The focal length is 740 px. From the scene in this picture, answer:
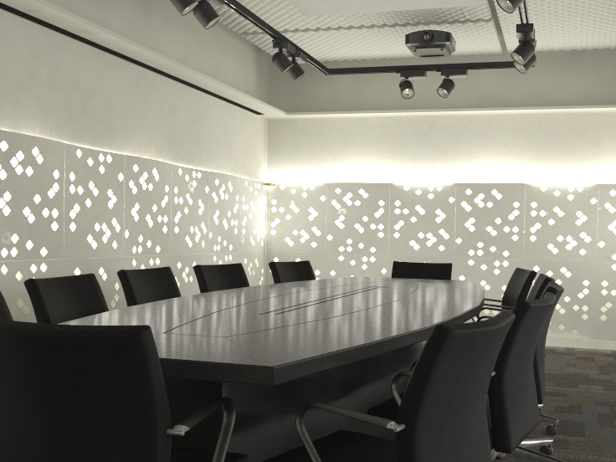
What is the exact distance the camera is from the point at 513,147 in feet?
21.2

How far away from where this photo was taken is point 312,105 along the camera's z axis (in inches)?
279

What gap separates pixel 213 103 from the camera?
20.1 feet

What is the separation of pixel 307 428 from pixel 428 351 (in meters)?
0.86

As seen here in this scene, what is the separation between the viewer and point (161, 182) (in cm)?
524

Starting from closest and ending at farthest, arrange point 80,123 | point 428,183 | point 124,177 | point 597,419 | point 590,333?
point 597,419
point 80,123
point 124,177
point 590,333
point 428,183

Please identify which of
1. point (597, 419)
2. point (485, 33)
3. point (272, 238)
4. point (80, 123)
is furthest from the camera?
point (272, 238)

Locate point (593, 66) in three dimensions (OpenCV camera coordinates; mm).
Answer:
(2433, -1400, 6258)

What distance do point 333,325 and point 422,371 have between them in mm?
758

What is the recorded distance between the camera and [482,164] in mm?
6555

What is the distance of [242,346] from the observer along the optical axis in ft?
5.85

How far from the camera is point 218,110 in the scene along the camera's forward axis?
6220 millimetres

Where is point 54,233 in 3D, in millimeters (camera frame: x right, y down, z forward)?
(-1397, 19, 4191)

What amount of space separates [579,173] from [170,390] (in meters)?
5.19

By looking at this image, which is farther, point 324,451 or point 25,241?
point 25,241

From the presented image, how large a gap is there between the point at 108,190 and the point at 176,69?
1022 mm

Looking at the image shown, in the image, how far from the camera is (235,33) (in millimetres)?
6503

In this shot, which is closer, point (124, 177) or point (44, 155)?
point (44, 155)

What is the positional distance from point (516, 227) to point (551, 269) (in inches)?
18.1

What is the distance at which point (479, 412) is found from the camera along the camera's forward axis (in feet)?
5.71

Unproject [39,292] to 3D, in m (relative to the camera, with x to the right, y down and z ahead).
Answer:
(-0.92, 0.21, 2.60)

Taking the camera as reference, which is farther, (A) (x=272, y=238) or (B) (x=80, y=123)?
(A) (x=272, y=238)

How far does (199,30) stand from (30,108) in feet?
6.93
